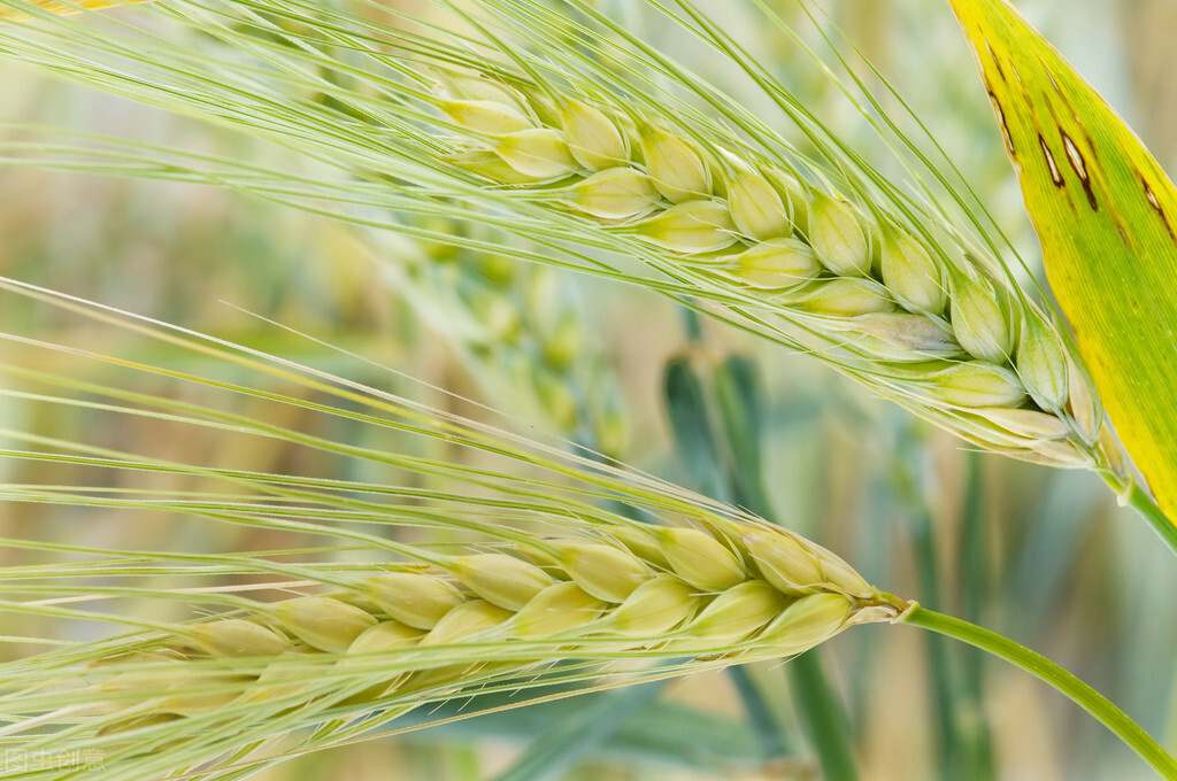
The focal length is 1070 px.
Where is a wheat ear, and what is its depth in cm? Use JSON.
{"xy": [497, 623], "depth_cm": 9.6}
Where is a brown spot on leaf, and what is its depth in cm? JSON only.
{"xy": [1079, 168], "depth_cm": 9.8}
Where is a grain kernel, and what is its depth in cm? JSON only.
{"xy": [499, 578], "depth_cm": 9.6}
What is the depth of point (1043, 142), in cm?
10.0
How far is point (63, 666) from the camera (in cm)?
9.7
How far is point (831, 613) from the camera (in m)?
0.09
